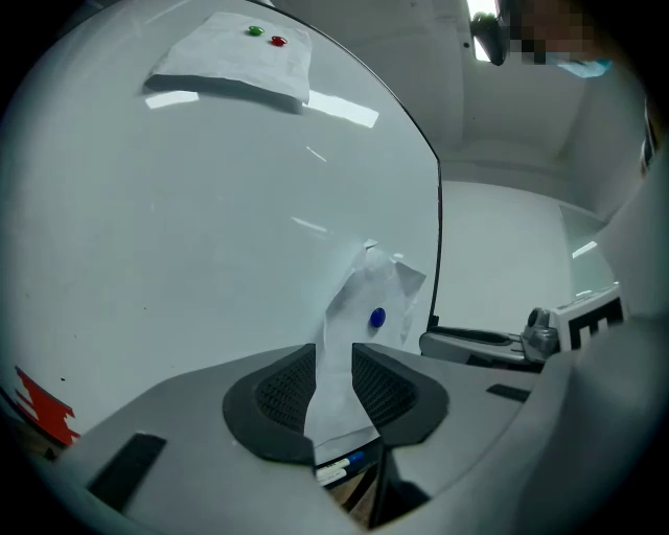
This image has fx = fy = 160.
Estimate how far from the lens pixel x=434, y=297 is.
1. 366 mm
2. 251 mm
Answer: 1. 366 mm
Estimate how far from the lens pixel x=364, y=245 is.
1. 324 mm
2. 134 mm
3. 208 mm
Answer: 3. 208 mm
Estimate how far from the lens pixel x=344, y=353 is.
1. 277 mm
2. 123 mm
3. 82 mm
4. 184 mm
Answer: 4. 184 mm
